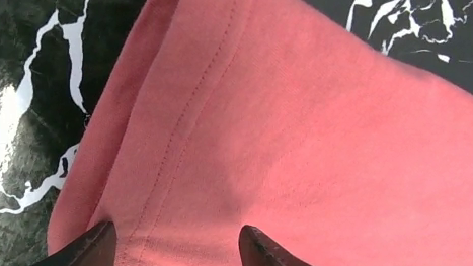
### Work out how far left or right the coral cloth at (245, 111) is from the claw. Tell me briefly.
25mm to the right or so.

### What's the approach-axis offset to the coral cloth at (245, 111) from the fingertips? Tell me briefly.
27mm forward.

